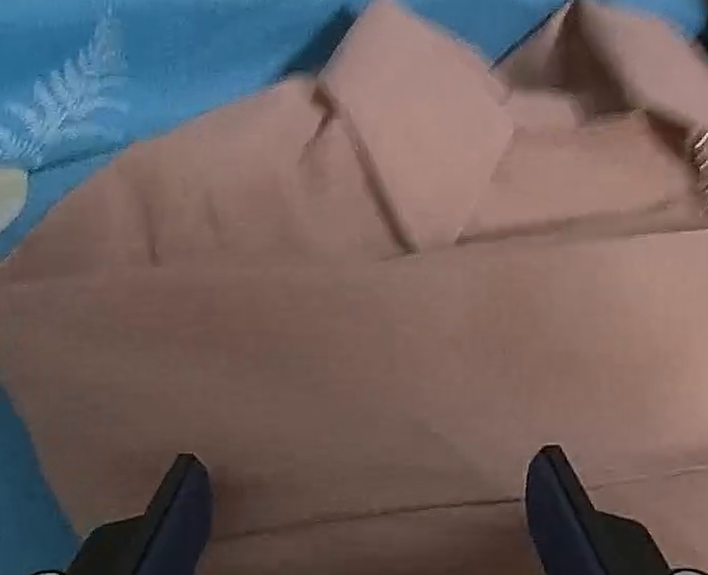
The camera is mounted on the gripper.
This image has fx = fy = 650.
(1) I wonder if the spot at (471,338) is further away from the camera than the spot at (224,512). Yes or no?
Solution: yes
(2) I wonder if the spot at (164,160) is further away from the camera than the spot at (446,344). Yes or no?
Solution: yes
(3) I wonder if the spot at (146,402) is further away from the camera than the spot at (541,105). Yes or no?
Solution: no
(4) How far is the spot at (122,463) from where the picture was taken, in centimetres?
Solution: about 14.3 cm
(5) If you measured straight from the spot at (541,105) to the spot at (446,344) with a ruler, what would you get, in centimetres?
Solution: about 17.2 cm
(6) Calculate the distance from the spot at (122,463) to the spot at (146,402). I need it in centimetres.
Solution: about 1.6 cm
